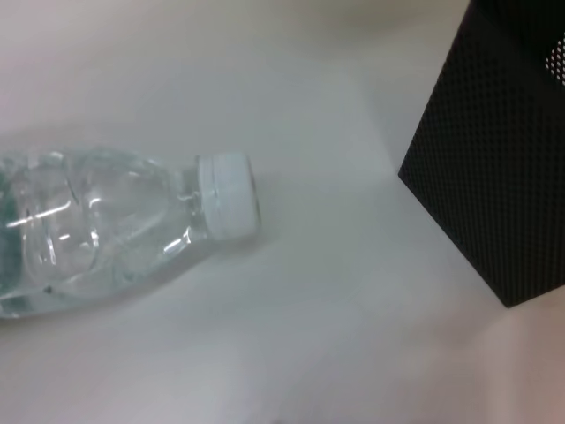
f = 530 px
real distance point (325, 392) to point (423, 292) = 5.6cm.
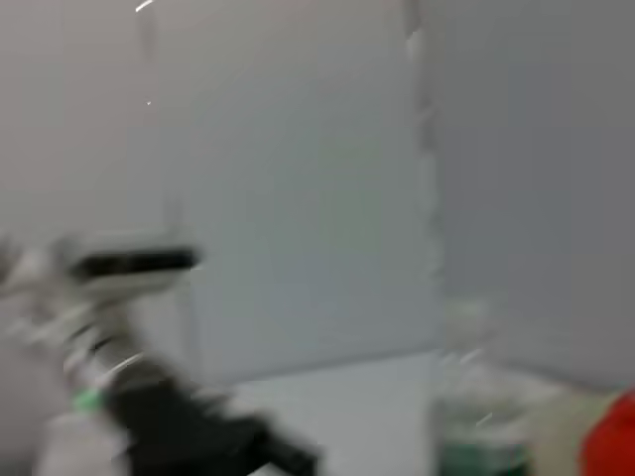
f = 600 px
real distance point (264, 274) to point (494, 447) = 55.2cm.
